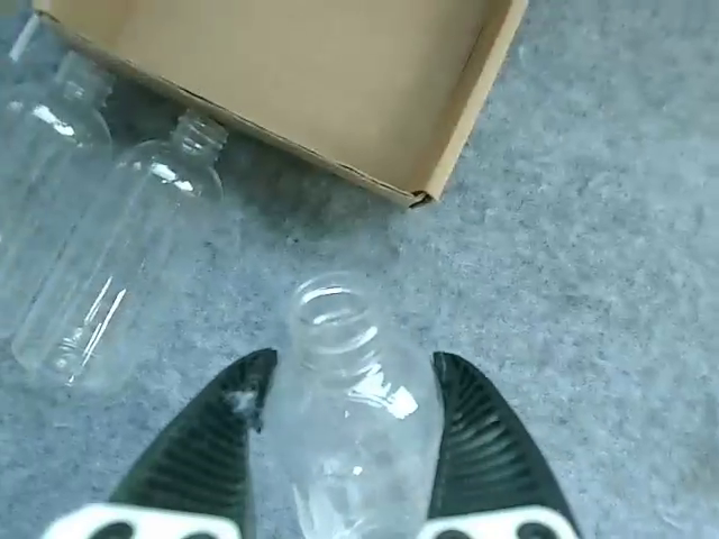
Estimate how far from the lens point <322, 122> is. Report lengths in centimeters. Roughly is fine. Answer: around 22 cm
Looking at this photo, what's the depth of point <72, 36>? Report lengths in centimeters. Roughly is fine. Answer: around 18 cm
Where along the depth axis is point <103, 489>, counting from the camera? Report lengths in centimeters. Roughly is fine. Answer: around 21 cm
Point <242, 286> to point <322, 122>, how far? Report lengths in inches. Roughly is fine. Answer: around 3 in
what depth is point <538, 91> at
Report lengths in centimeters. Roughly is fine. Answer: around 23 cm
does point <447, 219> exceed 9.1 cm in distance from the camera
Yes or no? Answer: yes
